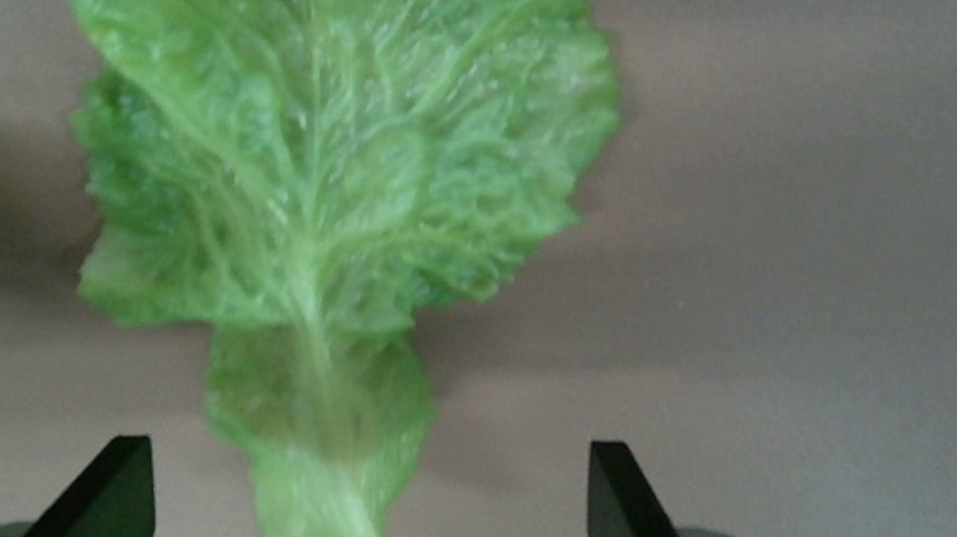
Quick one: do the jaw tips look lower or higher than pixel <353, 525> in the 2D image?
higher

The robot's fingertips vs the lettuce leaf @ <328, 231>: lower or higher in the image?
lower

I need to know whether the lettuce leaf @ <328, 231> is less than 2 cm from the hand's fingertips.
no

